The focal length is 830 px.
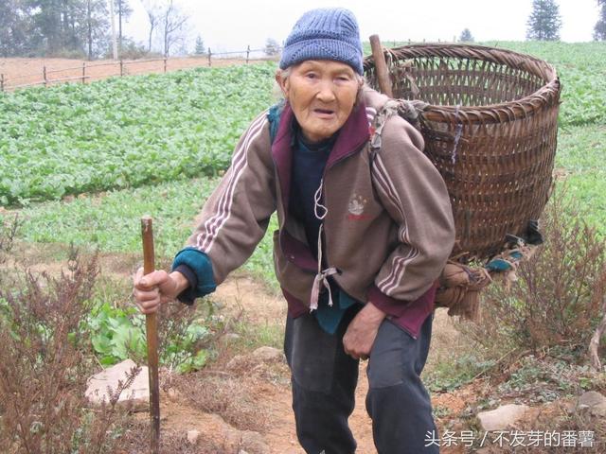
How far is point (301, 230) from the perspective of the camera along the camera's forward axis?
114 inches

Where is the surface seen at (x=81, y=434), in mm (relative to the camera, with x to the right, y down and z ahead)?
(-844, 794, 3152)

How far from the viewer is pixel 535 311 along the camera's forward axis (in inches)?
171

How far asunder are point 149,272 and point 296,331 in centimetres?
74

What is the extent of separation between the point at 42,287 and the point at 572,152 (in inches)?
372

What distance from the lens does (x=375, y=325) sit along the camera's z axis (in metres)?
2.73

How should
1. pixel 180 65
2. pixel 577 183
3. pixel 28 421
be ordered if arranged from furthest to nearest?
pixel 180 65, pixel 577 183, pixel 28 421

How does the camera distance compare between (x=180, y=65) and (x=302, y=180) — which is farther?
(x=180, y=65)

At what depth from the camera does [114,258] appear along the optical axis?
7609 mm

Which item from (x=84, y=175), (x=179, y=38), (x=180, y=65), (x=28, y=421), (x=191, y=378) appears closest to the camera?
(x=28, y=421)

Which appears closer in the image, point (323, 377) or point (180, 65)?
point (323, 377)

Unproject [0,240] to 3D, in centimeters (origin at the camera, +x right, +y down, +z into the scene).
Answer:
(-226, 10, 616)

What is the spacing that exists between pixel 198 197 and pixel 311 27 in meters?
8.60

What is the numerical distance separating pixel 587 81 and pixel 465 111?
2107 centimetres

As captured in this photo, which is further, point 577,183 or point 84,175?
point 84,175

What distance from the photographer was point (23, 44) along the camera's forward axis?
163 feet

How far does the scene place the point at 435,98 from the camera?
4.03 m

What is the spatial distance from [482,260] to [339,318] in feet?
2.04

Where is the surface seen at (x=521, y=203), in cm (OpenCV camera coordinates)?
(81, -9, 305)

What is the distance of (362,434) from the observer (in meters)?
4.32

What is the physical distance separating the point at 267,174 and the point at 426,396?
911 mm

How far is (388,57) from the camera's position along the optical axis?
376cm

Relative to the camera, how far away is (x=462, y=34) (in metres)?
66.5
